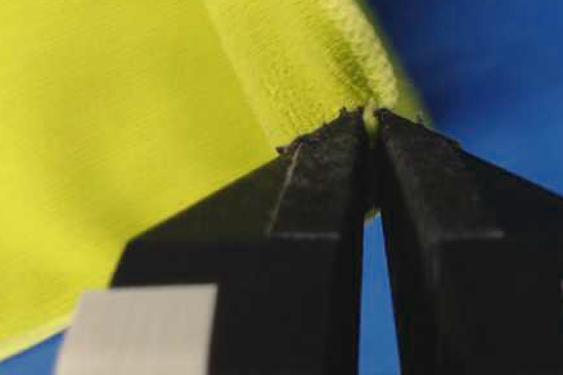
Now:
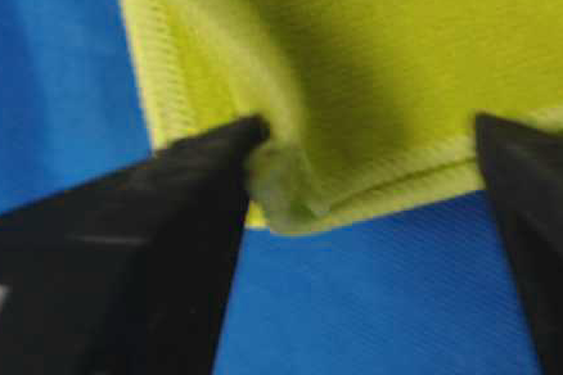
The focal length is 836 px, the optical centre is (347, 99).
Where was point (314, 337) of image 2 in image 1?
out of view
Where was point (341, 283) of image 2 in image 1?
out of view
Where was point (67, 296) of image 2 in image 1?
on the gripper
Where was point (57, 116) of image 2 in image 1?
out of view
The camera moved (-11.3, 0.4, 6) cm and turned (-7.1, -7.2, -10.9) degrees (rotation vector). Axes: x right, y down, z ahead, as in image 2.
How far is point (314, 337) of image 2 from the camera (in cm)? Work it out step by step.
In image 1: out of view, so can't triangulate
Estimated depth ~ 22.1 cm
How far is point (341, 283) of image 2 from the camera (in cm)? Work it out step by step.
In image 1: out of view, so can't triangulate
Estimated depth ~ 22.2 cm
